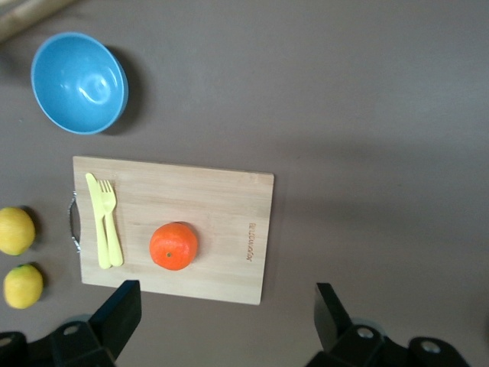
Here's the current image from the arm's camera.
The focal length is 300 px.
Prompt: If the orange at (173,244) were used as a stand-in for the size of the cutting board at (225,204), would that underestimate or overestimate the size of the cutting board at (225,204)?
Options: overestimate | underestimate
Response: underestimate

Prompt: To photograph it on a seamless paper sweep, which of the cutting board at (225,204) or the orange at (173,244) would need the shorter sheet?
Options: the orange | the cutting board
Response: the orange

